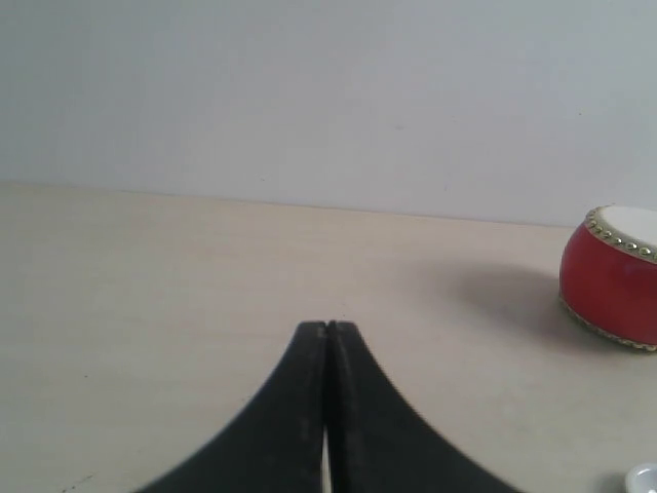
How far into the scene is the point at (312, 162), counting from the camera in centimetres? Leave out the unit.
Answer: 68.6
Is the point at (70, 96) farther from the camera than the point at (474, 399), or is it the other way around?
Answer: point at (70, 96)
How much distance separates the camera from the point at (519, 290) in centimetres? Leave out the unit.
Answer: 56.4
